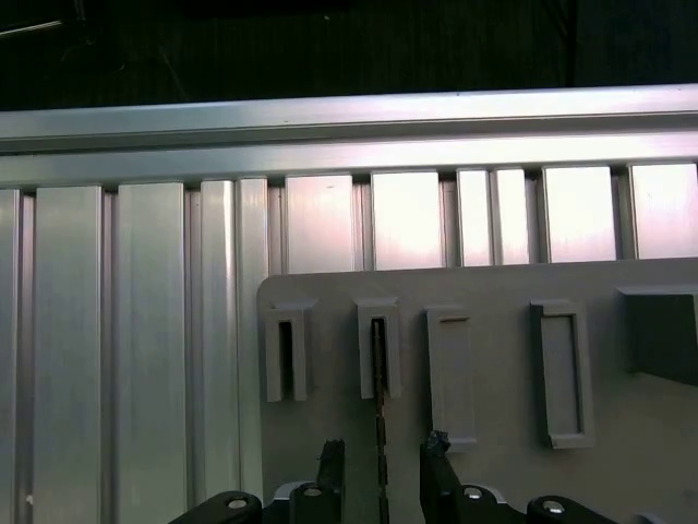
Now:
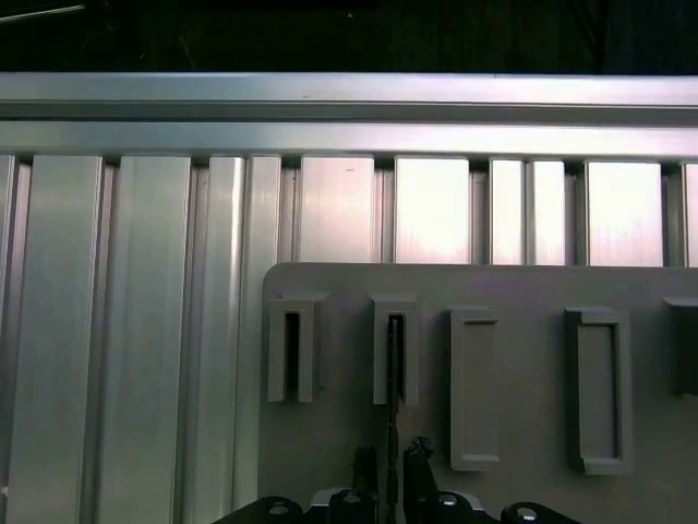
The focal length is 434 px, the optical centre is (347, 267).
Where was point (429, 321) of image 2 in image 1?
[408, 321]
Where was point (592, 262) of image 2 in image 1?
[553, 259]
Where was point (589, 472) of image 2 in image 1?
[556, 446]
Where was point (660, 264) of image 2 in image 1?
[613, 258]
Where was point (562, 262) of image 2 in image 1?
[526, 260]
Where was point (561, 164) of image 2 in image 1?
[521, 171]
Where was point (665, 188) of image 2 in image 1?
[616, 187]
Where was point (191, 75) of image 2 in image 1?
[179, 107]
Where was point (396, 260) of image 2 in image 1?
[377, 267]
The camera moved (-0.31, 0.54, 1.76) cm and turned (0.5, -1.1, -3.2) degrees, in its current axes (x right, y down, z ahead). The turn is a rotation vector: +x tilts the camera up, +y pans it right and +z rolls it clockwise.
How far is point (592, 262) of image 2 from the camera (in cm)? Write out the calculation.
In image 1: (553, 259)
Lens distortion: small
Corrected for the turn = (553, 259) rotated by (-0.5, 1.1, 3.2) degrees = (563, 275)
Disparity in x = 563 - 592 = -29 px
Pixels from centre = 563 - 347 = 216 px
Depth = (focal length * move right - pixels from centre * move ahead) / disparity = (434 * (-0.31) - 216 * 1.76) / (-29) = (-134.54 - 380.16) / (-29) = -514.7 / (-29) = 17.7 cm
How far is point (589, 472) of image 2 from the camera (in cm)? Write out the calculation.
In image 1: (556, 446)
Lens distortion: small
Corrected for the turn = (556, 446) rotated by (-0.5, 1.1, 3.2) degrees = (557, 464)
Disparity in x = 557 - 589 = -32 px
Pixels from centre = 557 - 347 = 210 px
Depth = (focal length * move right - pixels from centre * move ahead) / disparity = (434 * (-0.31) - 210 * 1.76) / (-32) = (-134.54 - 369.6) / (-32) = -504.14 / (-32) = 15.8 cm
